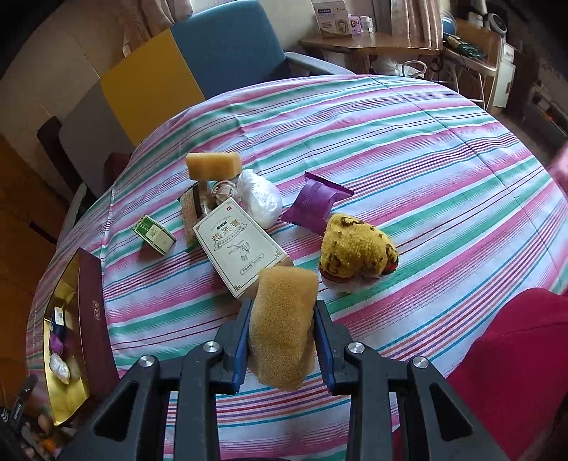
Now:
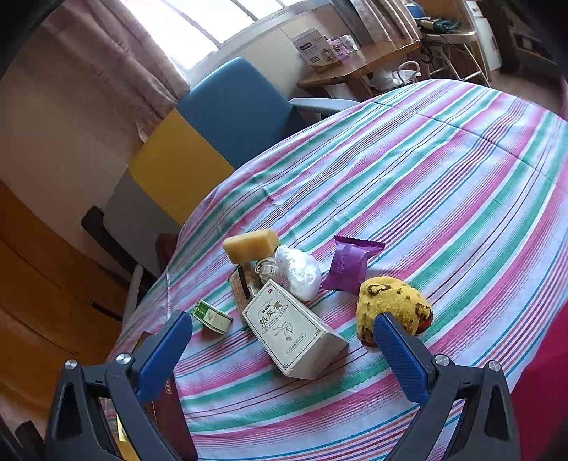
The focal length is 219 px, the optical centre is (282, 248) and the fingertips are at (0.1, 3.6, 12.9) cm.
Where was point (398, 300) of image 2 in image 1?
[371, 235]
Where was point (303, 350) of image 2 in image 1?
[259, 272]
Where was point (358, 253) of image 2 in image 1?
[327, 192]
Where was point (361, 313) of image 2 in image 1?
[330, 241]
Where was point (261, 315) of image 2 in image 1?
[215, 231]
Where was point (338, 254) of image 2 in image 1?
[307, 188]
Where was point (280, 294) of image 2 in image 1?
[240, 212]
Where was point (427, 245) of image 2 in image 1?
[392, 207]
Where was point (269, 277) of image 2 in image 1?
[228, 197]
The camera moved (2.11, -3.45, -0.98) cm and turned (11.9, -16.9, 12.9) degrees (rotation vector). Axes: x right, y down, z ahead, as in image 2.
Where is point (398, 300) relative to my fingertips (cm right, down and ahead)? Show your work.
Same point in image 1: (371, 235)
Lens distortion: too large to triangulate
Estimated depth ≈ 12.7 cm
Right of the camera ≈ 7.7 cm
Down from the camera ≈ 3.5 cm
From the fingertips = (right, down, depth) − fingertips = (7.7, 3.5, 12.7) − (0.1, 3.6, 12.9) = (7.6, -0.1, -0.2) cm
Between the fingers? no
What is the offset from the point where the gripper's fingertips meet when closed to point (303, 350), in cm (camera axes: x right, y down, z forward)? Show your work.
Same point in image 1: (259, 272)
Lens distortion: small
Without the rotation = (259, 272) rotated by (-11.9, 16.9, -12.9) degrees = (336, 318)
Disparity in x = 336 − 303 = 33 px
Pixels from centre = 336 − 282 = 54 px
Depth = (focal length × move right − pixels from centre × move ahead) / disparity = (219 × 2.11 − 54 × (-0.98)) / 33 = (462.09 − (-52.92)) / 33 = 515.01 / 33 = 15.6 cm
Right of the camera ≈ 1.7 cm
Down from the camera ≈ 8.0 cm
From the fingertips = (right, down, depth) − fingertips = (1.7, 8.0, 15.6) − (0.1, 3.6, 12.9) = (1.6, 4.4, 2.7) cm
Between the fingers? no
